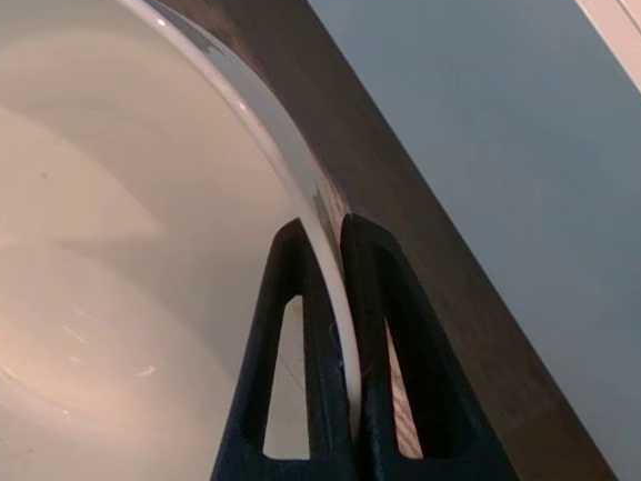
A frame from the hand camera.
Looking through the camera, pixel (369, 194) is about 738 mm away.
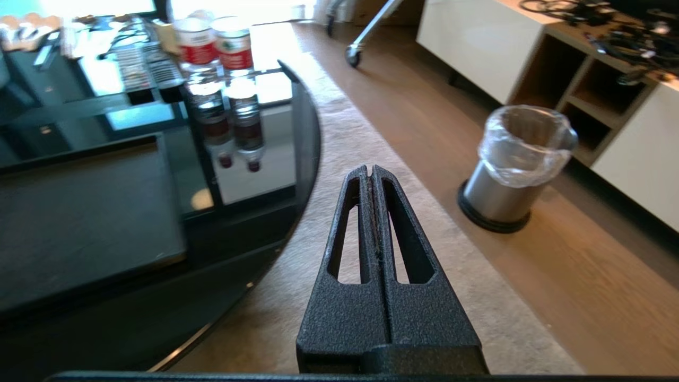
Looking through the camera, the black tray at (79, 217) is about 361 mm away.
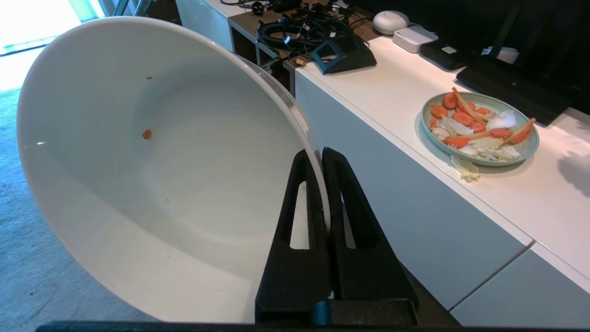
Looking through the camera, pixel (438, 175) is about 488 mm away.
